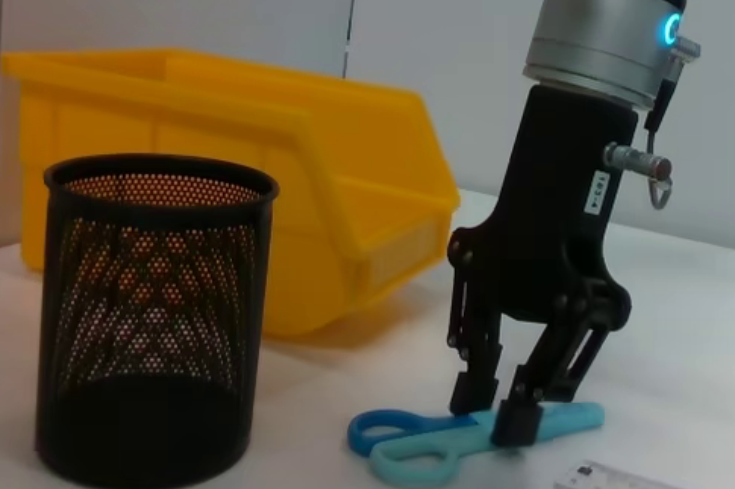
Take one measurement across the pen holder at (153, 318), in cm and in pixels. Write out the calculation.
Physical size: about 7.6 cm
Edges: (42, 318), (261, 327)
Size in the image = sqrt((261 - 42)^2 + (327 - 318)^2) = 219 px
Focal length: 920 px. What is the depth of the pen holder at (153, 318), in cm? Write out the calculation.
Depth = focal length * physical size / size in the image = 920 * 7.6 / 219 = 31.9 cm
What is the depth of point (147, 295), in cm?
31.7
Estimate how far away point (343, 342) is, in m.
0.475
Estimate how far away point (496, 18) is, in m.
0.846
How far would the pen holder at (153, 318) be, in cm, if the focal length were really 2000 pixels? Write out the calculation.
Depth = focal length * physical size / size in the image = 2000 * 7.6 / 219 = 69.4 cm
